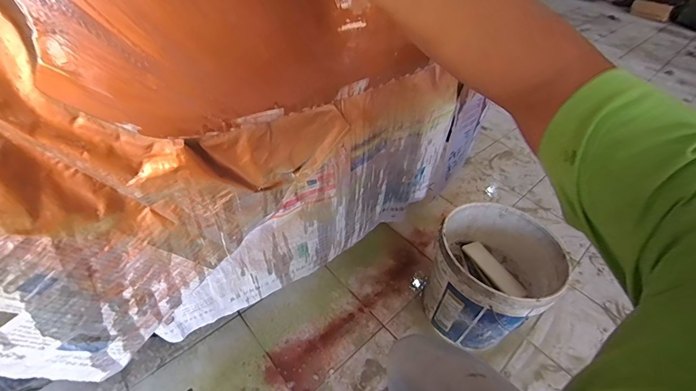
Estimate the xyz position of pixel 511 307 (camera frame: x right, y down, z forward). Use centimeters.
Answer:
(36.4, 24.9, 73.6)

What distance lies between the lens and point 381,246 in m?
1.196

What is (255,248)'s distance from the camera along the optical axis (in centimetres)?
56.1

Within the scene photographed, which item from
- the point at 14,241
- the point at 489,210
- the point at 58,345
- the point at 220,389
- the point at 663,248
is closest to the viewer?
the point at 663,248

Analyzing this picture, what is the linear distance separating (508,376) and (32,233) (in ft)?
3.592

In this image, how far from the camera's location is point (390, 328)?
99.4cm

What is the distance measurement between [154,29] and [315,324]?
2.864 ft

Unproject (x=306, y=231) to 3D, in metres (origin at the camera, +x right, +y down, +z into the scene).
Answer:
(-0.077, 0.066, 0.612)

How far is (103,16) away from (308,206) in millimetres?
388

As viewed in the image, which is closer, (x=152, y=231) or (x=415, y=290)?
(x=152, y=231)

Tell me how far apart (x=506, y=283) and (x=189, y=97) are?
92.5 cm

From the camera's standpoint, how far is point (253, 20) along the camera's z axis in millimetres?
307

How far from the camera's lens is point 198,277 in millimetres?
486

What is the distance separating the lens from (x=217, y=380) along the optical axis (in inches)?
33.49

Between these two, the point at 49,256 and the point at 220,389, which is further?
the point at 220,389

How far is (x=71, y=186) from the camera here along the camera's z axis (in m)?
0.320

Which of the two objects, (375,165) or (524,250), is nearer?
(375,165)

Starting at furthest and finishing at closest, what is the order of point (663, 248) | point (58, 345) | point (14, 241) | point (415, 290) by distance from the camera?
point (415, 290)
point (58, 345)
point (14, 241)
point (663, 248)

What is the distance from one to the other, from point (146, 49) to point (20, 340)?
345 mm

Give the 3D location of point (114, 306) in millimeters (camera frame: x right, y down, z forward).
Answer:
(-291, 137, 410)

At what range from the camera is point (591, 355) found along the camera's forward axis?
991mm

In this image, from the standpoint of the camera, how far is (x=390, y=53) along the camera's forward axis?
44.3 centimetres

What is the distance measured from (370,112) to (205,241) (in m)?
0.330
